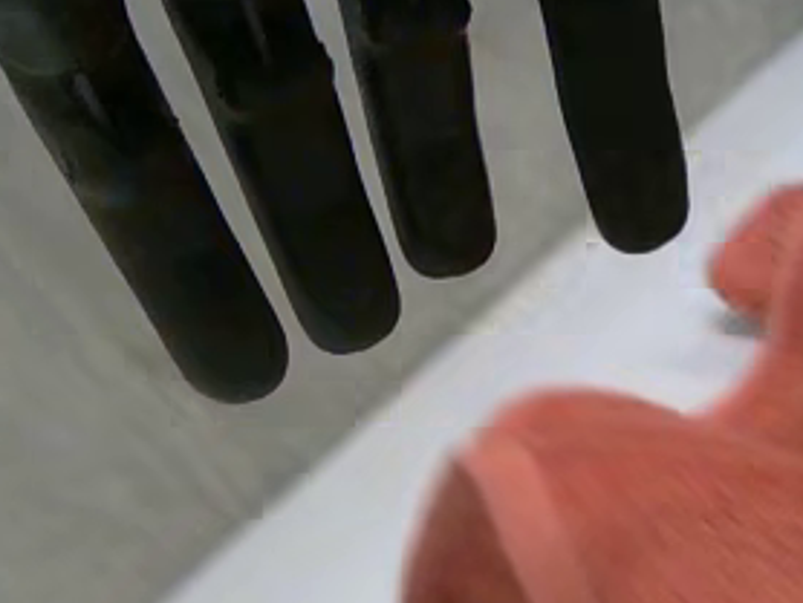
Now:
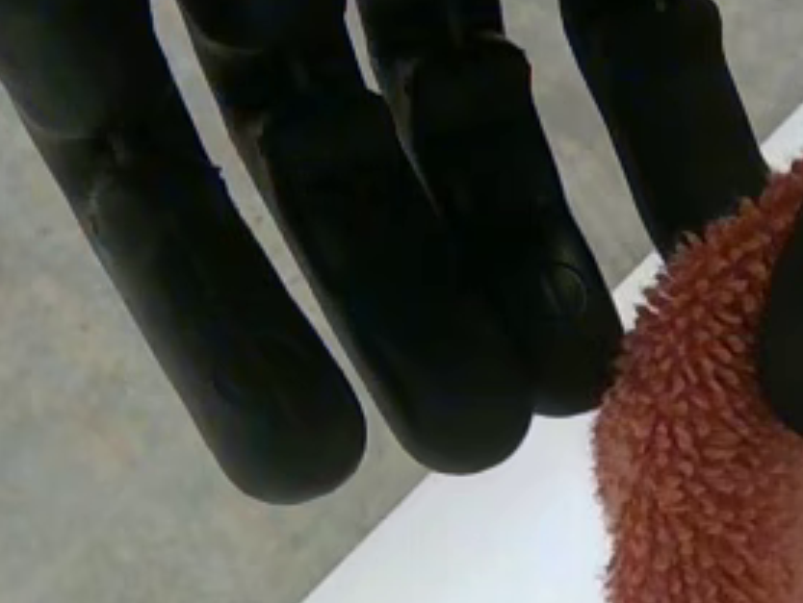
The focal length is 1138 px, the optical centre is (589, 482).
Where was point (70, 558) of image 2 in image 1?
out of view
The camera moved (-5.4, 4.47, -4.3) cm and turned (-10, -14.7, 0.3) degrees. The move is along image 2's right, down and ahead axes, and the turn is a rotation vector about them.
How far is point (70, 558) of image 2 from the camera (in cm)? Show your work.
Match in image 1: out of view, so can't triangulate
Estimated depth ≈ 65.2 cm
